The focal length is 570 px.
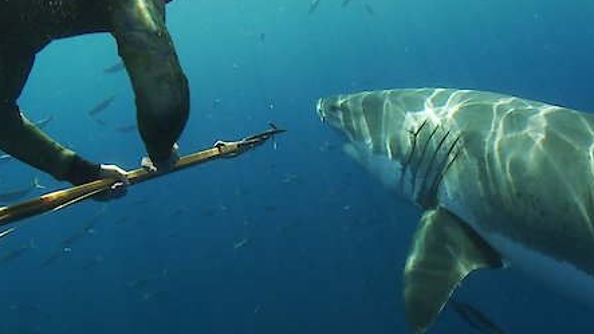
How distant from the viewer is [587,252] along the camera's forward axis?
4.13m

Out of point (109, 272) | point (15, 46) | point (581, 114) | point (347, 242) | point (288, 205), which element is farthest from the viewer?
point (109, 272)

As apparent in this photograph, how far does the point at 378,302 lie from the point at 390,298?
0.35 meters

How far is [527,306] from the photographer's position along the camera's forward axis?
37.9 feet

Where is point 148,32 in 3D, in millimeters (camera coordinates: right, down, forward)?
(-564, -510, 2169)

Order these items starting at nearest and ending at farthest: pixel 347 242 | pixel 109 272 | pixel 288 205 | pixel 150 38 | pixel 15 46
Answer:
1. pixel 150 38
2. pixel 15 46
3. pixel 347 242
4. pixel 288 205
5. pixel 109 272

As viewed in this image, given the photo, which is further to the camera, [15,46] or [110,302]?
[110,302]

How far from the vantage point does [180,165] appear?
316 cm

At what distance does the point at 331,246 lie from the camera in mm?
15343

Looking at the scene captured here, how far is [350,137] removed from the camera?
18.8 ft

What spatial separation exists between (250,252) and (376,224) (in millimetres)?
4707

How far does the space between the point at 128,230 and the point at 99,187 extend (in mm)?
26503

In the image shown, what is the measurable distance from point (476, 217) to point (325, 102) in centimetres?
227

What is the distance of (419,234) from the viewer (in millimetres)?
4390

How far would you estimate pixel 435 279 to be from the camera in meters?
3.93

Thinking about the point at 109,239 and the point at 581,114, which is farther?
the point at 109,239

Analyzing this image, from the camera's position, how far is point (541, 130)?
4561 millimetres

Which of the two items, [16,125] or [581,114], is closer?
[16,125]

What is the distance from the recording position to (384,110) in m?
5.52

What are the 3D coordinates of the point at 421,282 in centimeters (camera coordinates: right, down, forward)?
(87, 80, 392)

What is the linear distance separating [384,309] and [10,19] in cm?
1131

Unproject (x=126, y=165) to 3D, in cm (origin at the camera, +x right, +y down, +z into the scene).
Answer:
(-1048, -9, 3541)

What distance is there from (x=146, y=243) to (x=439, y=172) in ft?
70.7
